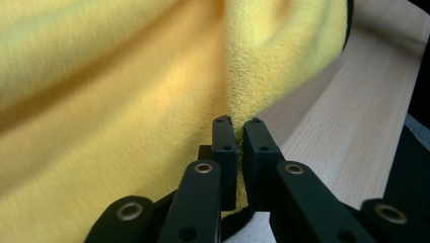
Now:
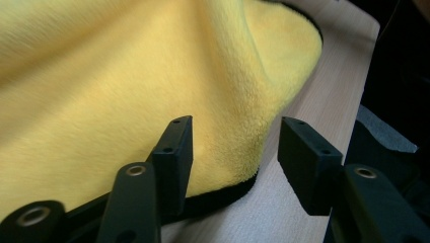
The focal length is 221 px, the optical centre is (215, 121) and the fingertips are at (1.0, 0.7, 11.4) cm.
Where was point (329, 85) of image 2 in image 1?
[373, 85]
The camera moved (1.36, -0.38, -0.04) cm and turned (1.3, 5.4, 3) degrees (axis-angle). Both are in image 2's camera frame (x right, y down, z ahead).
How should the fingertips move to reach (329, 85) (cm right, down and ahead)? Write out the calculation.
Same point in image 1: (373, 85)
Lens distortion: small, but the point shifts too little to triangulate reliably
Estimated depth ≈ 24.5 cm
Right of the camera = (x − centre x) × depth ÷ focal length = (329 − 215) × 24.5 ÷ 221 = 12.6 cm
Down from the camera = (y − centre y) × depth ÷ focal length = (85 − 121) × 24.5 ÷ 221 = -4.0 cm
Offset = (right, down, depth) − fingertips = (12.6, -4.0, 24.5) − (1.0, 0.7, 11.4) = (11.6, -4.7, 13.1) cm
If I closed now, would that point be between the fingertips? no
